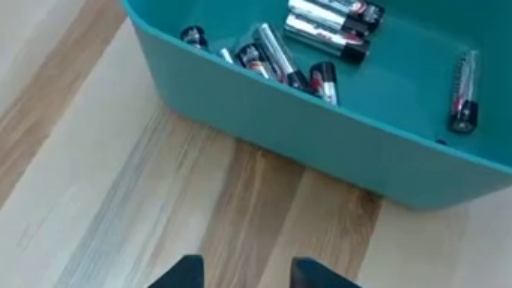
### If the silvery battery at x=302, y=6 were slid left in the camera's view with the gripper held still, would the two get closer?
Yes

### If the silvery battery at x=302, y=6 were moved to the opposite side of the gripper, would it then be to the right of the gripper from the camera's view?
No

